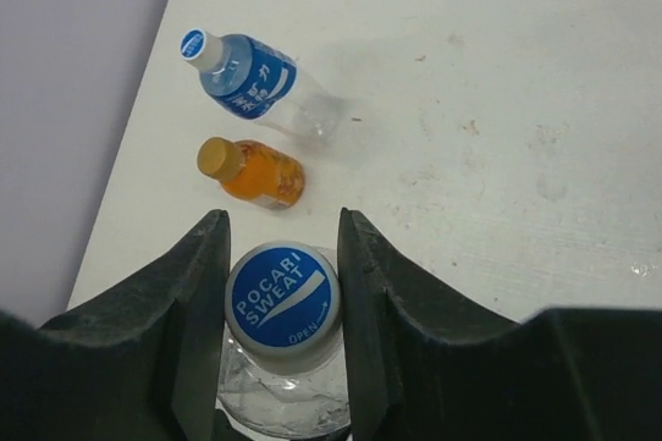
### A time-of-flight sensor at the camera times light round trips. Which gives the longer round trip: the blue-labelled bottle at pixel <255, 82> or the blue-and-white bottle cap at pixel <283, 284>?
the blue-labelled bottle

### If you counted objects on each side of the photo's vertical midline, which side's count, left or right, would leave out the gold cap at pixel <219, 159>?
right

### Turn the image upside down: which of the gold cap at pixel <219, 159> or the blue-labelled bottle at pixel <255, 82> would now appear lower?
the blue-labelled bottle

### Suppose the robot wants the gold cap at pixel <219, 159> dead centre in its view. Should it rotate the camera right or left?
left

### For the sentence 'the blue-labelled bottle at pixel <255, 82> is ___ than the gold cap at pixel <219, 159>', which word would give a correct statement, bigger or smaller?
bigger

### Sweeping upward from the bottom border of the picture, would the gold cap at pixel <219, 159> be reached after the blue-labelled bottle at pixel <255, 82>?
no

